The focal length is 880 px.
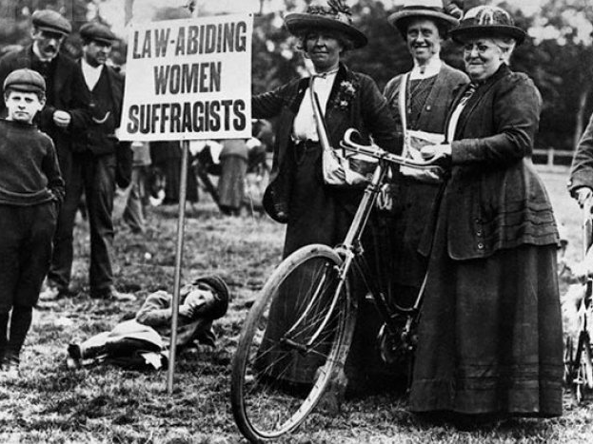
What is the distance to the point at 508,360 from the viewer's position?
4506 mm

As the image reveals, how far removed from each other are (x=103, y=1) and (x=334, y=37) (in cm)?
591

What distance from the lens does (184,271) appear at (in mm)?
9696

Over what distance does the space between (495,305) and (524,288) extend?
0.58ft

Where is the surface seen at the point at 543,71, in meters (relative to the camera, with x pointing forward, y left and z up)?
(17.77, -4.96, 3.03)

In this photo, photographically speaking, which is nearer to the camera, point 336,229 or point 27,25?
point 336,229

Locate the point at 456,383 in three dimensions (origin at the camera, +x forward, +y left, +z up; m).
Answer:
(4.54, -0.82, -0.83)

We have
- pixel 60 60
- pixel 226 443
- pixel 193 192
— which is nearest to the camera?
pixel 226 443

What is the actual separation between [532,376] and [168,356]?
7.59ft

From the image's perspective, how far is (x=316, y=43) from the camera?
4888 millimetres

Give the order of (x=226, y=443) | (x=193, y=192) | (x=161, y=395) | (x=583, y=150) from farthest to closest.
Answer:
(x=193, y=192), (x=583, y=150), (x=161, y=395), (x=226, y=443)

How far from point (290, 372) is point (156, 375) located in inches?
38.2

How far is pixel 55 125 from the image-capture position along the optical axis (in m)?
7.35

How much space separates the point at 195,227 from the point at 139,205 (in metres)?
1.20

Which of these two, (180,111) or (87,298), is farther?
(87,298)

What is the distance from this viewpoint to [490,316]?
4.54 meters

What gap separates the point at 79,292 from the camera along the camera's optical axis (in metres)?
8.05

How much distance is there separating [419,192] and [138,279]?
4.44 metres

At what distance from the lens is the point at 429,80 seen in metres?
5.37

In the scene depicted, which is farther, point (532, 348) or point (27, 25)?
point (27, 25)

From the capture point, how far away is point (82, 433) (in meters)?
4.20

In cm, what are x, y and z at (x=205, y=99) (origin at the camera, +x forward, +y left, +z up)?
(494, 51, 69)

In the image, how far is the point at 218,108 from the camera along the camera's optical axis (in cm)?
491
